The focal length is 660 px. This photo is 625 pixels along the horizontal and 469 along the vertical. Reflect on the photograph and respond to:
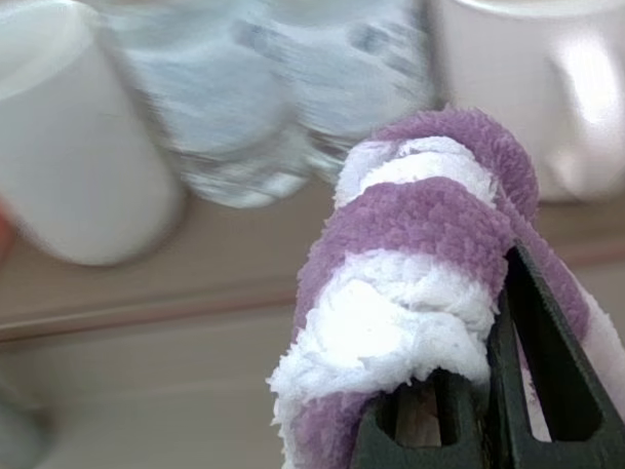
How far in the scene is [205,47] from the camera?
0.830 ft

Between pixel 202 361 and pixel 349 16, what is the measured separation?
380 millimetres

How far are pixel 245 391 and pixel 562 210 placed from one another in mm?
372

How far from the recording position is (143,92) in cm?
26.7

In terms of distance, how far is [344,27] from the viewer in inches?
9.27

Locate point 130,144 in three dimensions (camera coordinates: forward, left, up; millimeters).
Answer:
(278, 70, 35)

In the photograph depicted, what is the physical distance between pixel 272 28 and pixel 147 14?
1.74 inches

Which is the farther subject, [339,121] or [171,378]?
[171,378]

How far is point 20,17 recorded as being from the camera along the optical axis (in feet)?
0.969

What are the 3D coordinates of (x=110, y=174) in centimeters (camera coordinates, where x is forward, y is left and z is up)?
(28.4, 8.0, 2.4)

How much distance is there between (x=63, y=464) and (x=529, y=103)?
1.665 feet

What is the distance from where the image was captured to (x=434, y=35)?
239 millimetres

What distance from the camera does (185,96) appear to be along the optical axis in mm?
265

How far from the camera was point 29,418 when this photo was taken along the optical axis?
0.569 meters

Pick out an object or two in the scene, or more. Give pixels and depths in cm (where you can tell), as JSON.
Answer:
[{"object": "towel", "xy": [412, 251]}, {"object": "mug", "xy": [564, 26], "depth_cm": 20.1}]

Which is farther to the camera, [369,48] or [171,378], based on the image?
[171,378]

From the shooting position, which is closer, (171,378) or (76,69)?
(76,69)

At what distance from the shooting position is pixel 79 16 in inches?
10.77
